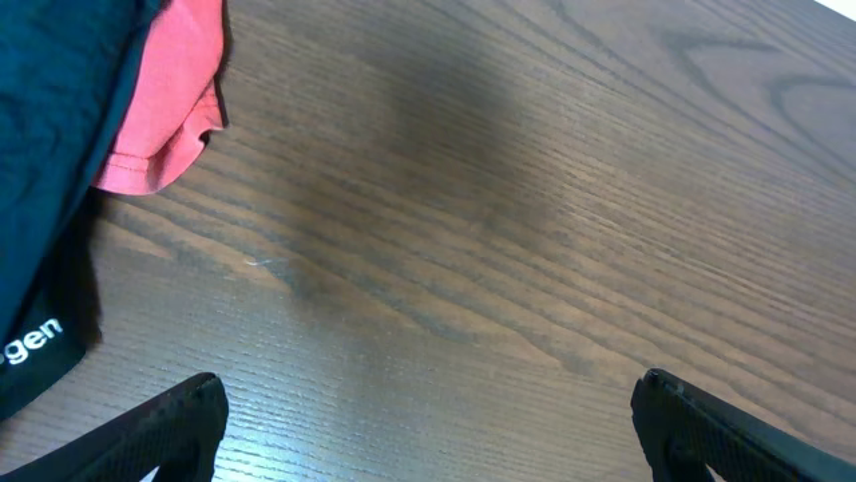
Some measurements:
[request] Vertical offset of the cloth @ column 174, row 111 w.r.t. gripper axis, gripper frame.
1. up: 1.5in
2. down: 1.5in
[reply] 1.
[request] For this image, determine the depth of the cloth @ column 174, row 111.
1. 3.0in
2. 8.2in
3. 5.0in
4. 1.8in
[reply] 2.
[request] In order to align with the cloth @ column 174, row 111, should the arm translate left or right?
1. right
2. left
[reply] 2.
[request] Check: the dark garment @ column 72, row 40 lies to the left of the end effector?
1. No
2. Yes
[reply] 2.
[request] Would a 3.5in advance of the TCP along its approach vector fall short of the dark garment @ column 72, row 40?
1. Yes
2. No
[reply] 1.
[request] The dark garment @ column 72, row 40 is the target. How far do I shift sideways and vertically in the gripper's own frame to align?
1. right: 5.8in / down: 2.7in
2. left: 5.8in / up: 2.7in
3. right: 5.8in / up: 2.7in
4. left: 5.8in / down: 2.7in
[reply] 2.
